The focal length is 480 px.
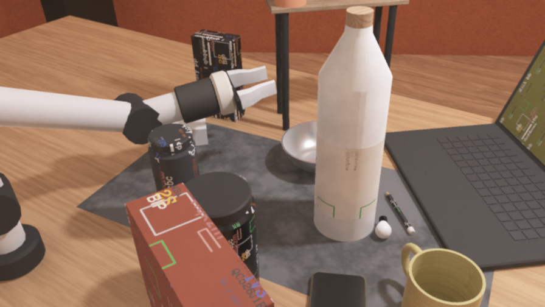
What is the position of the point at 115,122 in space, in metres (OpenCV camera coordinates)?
(-0.227, -0.045, 0.694)

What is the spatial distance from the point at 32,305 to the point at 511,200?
0.676m

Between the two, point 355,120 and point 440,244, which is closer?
point 355,120

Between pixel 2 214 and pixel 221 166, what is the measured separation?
348mm

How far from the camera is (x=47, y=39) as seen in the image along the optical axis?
1.374 m

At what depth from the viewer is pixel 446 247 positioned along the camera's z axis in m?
0.642

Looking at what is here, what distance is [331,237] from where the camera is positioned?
67.4 centimetres

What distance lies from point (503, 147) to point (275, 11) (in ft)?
1.502

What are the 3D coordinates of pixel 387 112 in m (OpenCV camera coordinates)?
(0.140, -0.050, 0.583)

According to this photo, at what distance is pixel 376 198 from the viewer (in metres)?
0.654

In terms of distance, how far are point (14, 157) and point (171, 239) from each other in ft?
2.039

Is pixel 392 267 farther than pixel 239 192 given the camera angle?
Yes

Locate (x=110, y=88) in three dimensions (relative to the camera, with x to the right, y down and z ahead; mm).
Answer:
(-372, -149, 1097)

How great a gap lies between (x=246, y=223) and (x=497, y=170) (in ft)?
1.554

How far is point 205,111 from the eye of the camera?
2.447 ft

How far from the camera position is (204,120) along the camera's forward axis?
0.891 m

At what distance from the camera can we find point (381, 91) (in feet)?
1.803

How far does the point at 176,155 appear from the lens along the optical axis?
2.021 feet

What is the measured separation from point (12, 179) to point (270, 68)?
0.618 meters

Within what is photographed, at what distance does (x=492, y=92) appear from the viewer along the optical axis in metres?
2.641

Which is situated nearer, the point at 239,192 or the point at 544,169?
the point at 239,192

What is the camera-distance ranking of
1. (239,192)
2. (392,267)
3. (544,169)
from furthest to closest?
(544,169), (392,267), (239,192)

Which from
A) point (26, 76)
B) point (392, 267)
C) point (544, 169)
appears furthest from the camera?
point (26, 76)
